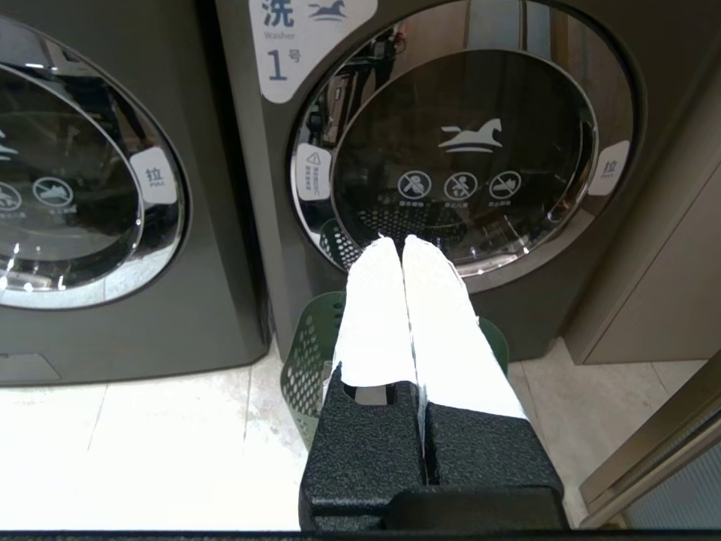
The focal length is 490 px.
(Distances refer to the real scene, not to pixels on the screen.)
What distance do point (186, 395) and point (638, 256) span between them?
101.2 cm

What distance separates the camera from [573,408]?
3.735 ft

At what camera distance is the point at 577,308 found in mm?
1147

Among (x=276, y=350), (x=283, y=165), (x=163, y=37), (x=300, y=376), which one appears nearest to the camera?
(x=163, y=37)

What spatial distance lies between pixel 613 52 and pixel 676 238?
0.421 metres

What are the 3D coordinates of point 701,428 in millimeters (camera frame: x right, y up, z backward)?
(478, -222, -680)

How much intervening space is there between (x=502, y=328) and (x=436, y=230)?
35.7cm

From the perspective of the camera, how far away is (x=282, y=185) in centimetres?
76.6

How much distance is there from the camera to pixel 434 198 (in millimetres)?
800

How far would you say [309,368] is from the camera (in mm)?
988

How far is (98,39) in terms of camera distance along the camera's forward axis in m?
0.593

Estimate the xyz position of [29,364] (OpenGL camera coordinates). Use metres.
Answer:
(-0.717, -0.202, -1.051)

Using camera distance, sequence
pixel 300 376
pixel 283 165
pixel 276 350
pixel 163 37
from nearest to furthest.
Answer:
pixel 163 37 → pixel 283 165 → pixel 300 376 → pixel 276 350

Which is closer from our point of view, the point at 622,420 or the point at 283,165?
the point at 283,165

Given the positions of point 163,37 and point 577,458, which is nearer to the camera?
point 163,37

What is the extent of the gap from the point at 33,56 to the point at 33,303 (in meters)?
0.481

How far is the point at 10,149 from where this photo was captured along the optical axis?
69.6cm

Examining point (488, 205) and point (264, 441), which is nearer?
point (488, 205)

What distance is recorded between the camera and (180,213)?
804mm

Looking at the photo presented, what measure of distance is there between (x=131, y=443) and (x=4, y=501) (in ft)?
0.815

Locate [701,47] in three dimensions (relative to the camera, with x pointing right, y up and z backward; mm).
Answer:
(453, 296, -644)

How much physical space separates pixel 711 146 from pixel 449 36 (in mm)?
478

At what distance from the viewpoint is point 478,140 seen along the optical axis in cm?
73.2
